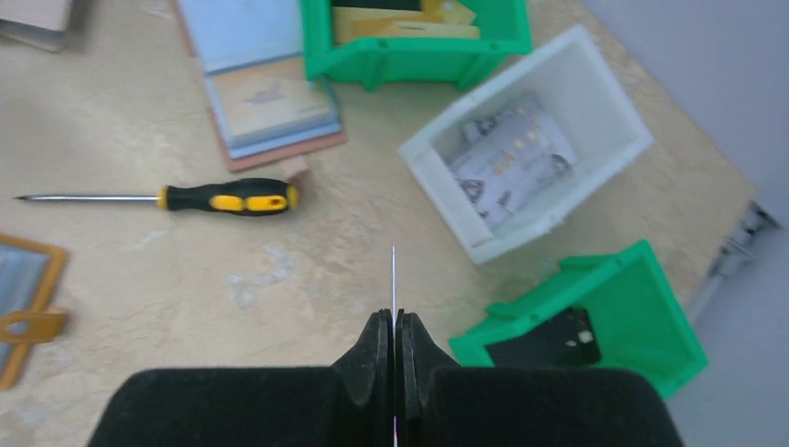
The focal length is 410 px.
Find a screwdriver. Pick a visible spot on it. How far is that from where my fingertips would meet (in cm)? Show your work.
Where the fingertips would meet: at (396, 300), depth ≈ 14.8 cm
Screwdriver: at (247, 196), depth ≈ 31.2 cm
Forward = object depth - fingertip depth = 31.2 - 14.8 = 16.4 cm
Right of the fingertips ≈ -11.7 cm
Down from the fingertips ≈ -5.2 cm
Distance = sqrt(forward^2 + right^2 + down^2) = sqrt(16.4^2 + (-11.7)^2 + (-5.2)^2) = 20.8 cm
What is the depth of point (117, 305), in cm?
31.0
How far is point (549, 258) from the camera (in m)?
0.399
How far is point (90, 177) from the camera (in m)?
0.313
